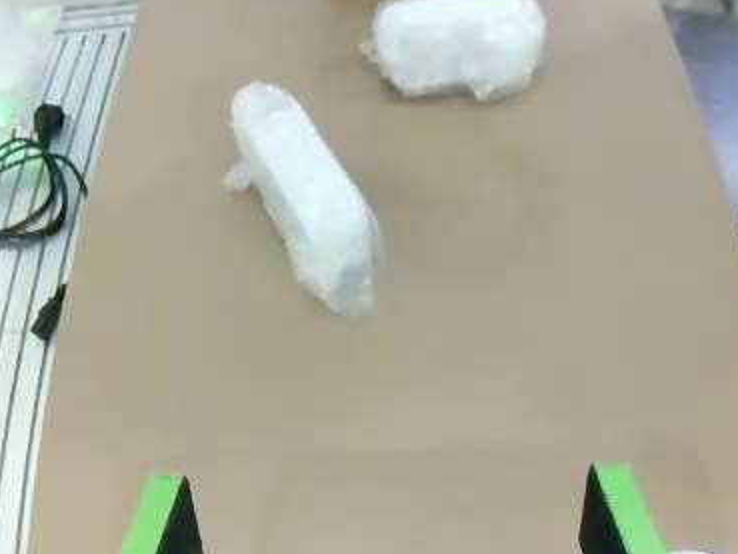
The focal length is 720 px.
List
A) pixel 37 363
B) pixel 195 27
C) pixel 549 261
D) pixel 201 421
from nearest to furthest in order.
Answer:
pixel 201 421 → pixel 549 261 → pixel 37 363 → pixel 195 27

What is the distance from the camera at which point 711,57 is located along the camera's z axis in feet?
6.68

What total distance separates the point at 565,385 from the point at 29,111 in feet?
2.45

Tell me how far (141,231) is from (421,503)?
333 mm

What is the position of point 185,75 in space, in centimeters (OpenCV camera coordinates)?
(-18.9, -20.7, 71.6)

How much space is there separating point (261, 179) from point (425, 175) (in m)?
0.15

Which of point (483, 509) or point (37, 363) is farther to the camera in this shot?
point (37, 363)

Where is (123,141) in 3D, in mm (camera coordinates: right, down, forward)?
(-239, -132, 674)

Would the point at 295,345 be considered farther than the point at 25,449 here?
No

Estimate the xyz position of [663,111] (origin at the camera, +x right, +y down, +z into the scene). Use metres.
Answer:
(0.295, -0.167, 0.681)

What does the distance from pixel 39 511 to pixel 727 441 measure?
53.3 cm

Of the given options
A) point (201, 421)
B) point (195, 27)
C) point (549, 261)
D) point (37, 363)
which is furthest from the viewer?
point (195, 27)

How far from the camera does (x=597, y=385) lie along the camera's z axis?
54.1cm

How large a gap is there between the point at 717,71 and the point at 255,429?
200.7cm

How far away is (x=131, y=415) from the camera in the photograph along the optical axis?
537mm

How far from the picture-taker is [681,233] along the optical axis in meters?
0.61

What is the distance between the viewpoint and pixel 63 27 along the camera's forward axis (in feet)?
3.17

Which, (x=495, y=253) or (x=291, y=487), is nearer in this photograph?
(x=291, y=487)

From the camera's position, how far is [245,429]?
1.741ft

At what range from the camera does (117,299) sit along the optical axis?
587 mm

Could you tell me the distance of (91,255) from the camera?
61.0cm

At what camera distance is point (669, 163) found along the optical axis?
64.8 cm

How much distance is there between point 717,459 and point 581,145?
0.31m
